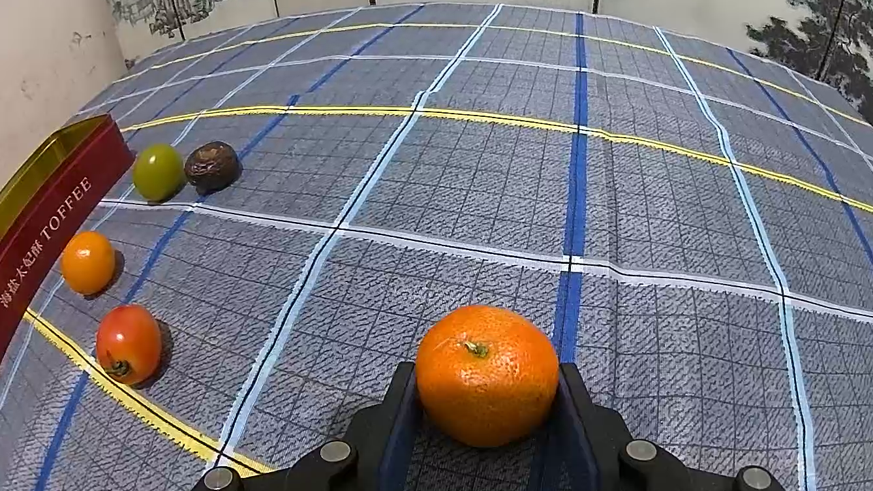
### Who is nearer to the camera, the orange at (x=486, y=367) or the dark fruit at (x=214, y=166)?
the orange

